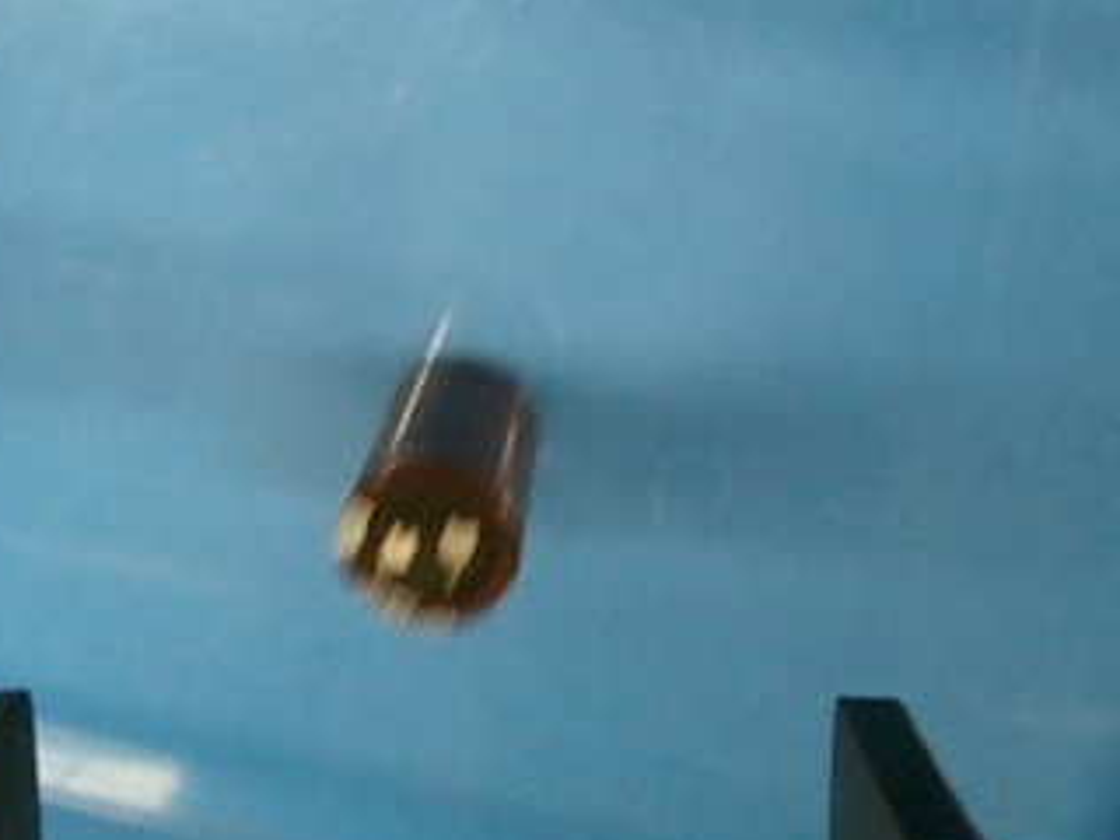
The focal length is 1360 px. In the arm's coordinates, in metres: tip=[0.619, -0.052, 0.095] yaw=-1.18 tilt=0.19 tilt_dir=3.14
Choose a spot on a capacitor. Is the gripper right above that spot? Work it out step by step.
Capacitor: at (435, 484)
Spot straight below the gripper: (478, 559)
Error right in the picture ≈ -0.006 m
Error up in the picture ≈ 0.012 m
Picture right, in the arm's axes = (cos(yaw), sin(yaw)) = (cos(-1.18), sin(-1.18)) = (0.381, -0.925)
Picture up, in the arm's axes = (-sin(yaw), cos(yaw)) = (0.925, 0.381)
Move = error right × picture right + error up × picture up = -0.006 × (0.381, -0.925) + 0.012 × (0.925, 0.381) = (0.009, 0.010) m
New position = tip + move = (0.619, -0.052) + (0.009, 0.010) = (0.628, -0.042) m
Distance to move = √(0.009² + 0.010²) = 0.013 m
Lined up (within 0.02 m)? 0.013 < 0.02, so yes
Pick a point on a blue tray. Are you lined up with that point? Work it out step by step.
Blue tray: at (85, 103)
Spot straight below the gripper: (478, 559)
Error right in the picture ≈ -0.074 m
Error up in the picture ≈ 0.067 m
Picture right, in the arm's axes = (cos(yaw), sin(yaw)) = (cos(-1.18), sin(-1.18)) = (0.381, -0.925)
Picture up, in the arm's axes = (-sin(yaw), cos(yaw)) = (0.925, 0.381)
Move = error right × picture right + error up × picture up = -0.074 × (0.381, -0.925) + 0.067 × (0.925, 0.381) = (0.034, 0.094) m
New position = tip + move = (0.619, -0.052) + (0.034, 0.094) = (0.653, 0.042) m
Distance to move = √(0.034² + 0.094²) = 0.100 m
Lined up (within 0.02 m)? 0.100 ≥ 0.02, so no
